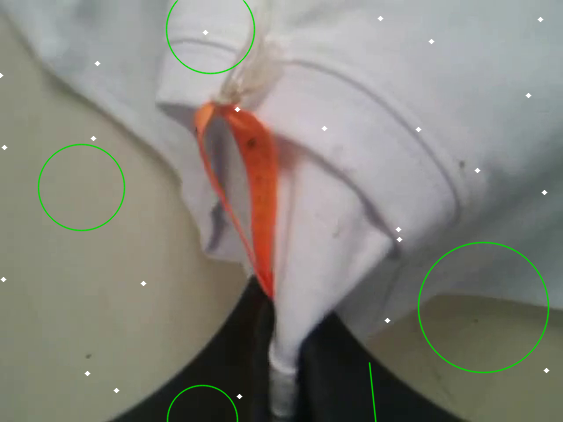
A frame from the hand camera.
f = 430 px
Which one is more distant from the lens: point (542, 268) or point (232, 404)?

The more distant is point (542, 268).

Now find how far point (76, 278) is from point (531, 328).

Looks like 28 cm.

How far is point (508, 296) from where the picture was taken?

That's 22 cm.

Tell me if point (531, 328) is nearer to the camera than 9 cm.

No.

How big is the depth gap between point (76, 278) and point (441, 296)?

Point (76, 278) is 8 cm farther back.

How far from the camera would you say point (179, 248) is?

Point (179, 248) sits about 28 cm away.

